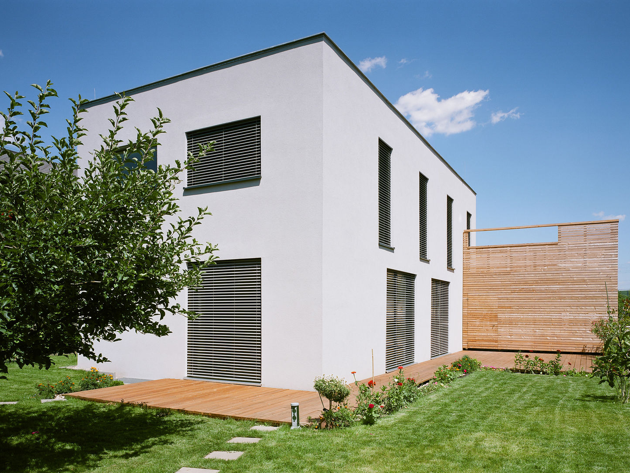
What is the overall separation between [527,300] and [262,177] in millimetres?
12596

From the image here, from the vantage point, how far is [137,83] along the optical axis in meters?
10.6

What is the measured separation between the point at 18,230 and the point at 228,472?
9.64ft

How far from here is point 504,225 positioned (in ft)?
57.3

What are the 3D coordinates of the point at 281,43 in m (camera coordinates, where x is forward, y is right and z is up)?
(8.84, -0.66, 3.86)

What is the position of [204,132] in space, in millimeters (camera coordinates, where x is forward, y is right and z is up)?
(9804, -2459, 2311)

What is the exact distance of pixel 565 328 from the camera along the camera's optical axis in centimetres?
1630

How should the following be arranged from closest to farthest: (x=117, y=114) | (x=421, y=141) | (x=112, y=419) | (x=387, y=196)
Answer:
(x=117, y=114) < (x=112, y=419) < (x=387, y=196) < (x=421, y=141)

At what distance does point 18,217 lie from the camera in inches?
150

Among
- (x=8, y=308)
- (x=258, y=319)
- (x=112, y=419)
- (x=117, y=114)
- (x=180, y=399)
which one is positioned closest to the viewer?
(x=8, y=308)

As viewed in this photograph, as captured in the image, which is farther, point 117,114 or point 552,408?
point 552,408

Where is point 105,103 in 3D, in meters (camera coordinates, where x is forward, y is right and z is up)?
(11.03, -5.27, 3.34)

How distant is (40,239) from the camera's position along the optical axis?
3.85 m

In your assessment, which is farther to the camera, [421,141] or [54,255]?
[421,141]

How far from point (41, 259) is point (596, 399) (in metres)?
9.07

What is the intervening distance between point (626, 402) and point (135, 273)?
8.21 meters

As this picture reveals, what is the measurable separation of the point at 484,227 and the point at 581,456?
18.9 meters

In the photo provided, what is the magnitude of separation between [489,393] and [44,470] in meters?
7.54

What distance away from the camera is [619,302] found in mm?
18073

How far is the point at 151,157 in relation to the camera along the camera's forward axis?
493cm

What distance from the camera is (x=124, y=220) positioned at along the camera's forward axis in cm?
466

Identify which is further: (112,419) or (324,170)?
(324,170)

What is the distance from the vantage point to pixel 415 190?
44.5 feet
